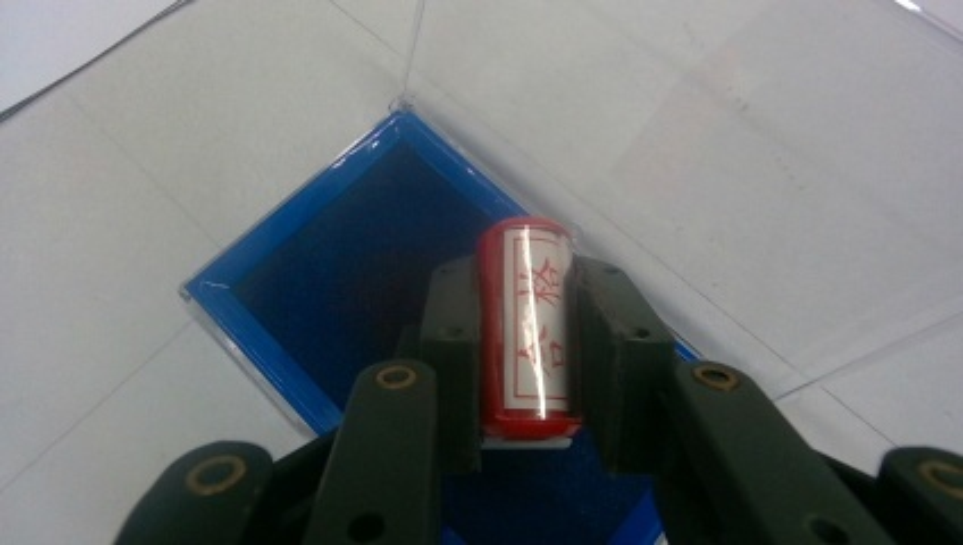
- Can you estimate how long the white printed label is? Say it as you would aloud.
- thirty-four millimetres
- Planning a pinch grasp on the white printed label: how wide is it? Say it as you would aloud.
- twelve millimetres
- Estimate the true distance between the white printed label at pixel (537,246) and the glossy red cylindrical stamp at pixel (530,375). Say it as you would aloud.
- twenty-five millimetres
